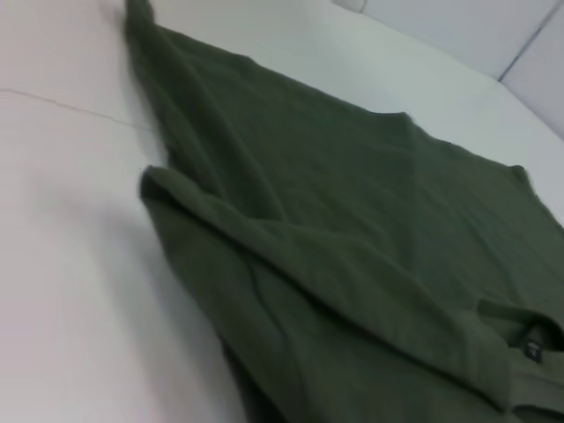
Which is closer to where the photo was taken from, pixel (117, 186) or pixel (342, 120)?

pixel (117, 186)

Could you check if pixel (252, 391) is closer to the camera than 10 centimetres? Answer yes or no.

no

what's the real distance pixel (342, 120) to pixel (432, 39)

64.7 centimetres

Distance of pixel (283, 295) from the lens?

25.4 centimetres

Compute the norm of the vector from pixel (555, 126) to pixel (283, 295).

101.0 centimetres

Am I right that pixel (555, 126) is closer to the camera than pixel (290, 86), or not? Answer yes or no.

no

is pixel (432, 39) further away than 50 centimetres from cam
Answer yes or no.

yes

